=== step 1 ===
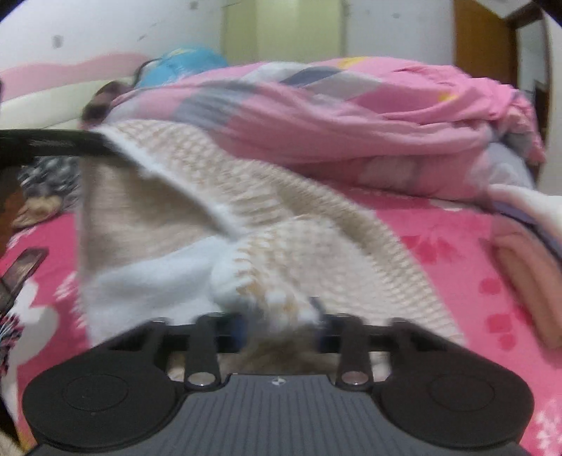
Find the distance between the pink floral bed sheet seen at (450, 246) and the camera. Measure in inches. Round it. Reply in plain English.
Close to 15 in.

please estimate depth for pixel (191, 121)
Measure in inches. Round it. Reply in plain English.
About 18 in.

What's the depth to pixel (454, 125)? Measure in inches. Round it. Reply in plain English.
Around 16 in.

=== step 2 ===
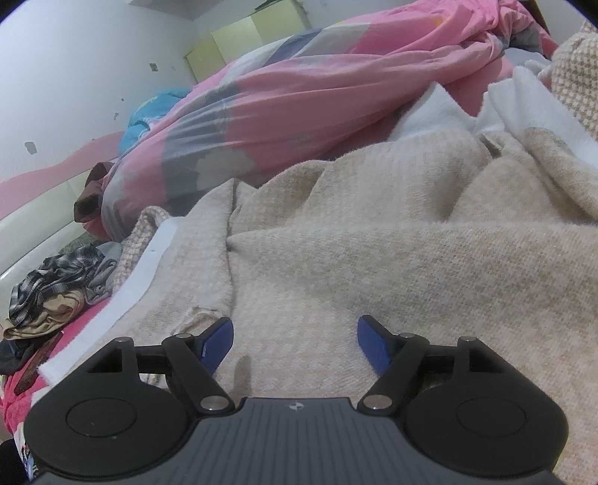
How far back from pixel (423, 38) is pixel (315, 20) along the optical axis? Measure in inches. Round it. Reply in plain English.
It's 52 in deeper.

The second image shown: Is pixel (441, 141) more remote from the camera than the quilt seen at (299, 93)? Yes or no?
No

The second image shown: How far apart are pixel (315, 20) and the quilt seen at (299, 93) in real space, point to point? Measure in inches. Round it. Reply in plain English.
Around 83 in.

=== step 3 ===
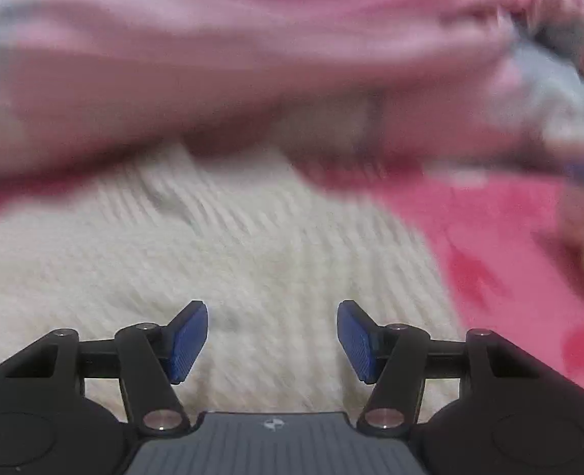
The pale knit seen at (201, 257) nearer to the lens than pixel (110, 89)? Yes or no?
Yes

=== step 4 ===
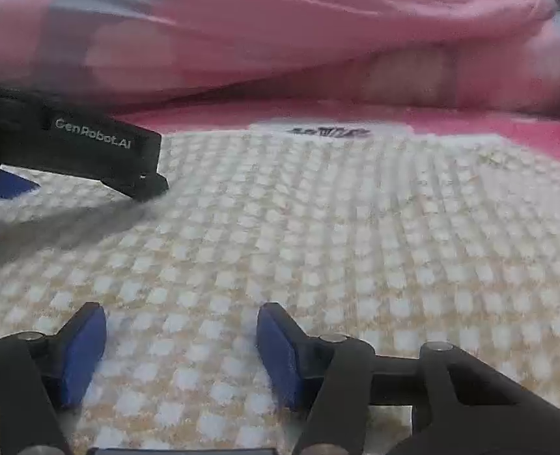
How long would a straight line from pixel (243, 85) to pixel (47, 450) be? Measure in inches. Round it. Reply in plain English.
25 in

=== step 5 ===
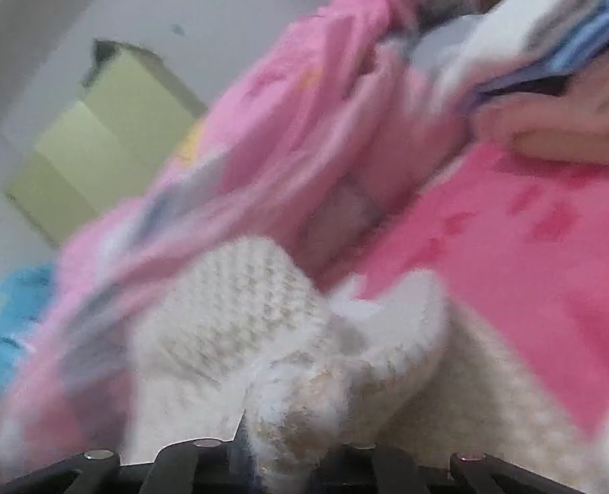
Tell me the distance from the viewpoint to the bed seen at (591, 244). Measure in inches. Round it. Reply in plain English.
That's 11 in.

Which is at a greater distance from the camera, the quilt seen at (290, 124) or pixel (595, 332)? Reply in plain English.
The quilt seen at (290, 124), it's more distant.

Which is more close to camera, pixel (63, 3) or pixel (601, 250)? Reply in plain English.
Pixel (601, 250) is closer to the camera.

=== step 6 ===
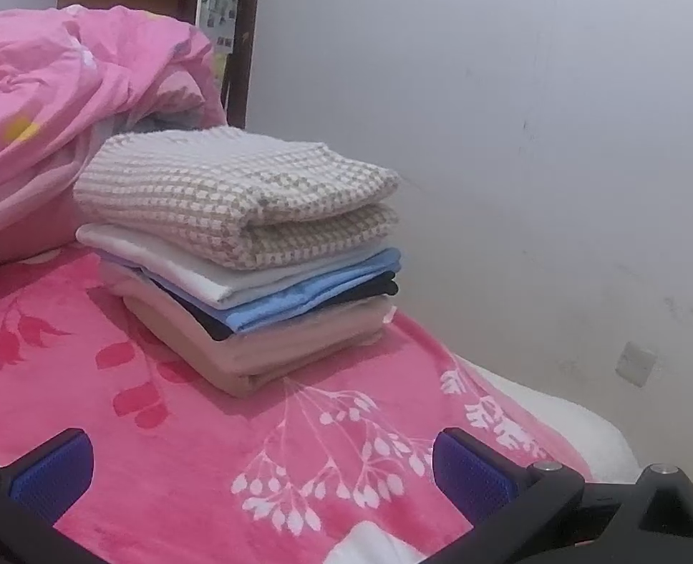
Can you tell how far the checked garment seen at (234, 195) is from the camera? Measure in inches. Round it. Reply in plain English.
16 in or so.

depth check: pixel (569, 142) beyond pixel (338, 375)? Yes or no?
Yes

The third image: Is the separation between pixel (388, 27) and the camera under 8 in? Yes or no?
No

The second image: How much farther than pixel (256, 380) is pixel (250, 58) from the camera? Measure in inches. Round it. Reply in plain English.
10 in more distance.

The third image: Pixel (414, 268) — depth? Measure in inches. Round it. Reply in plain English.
The depth is 8 in.

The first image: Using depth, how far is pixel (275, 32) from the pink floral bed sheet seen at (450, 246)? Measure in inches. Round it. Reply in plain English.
It comes to 70 in.

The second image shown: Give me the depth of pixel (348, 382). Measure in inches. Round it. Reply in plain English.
I'd estimate 5 in.

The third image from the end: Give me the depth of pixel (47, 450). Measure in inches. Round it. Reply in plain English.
Approximately 2 in.

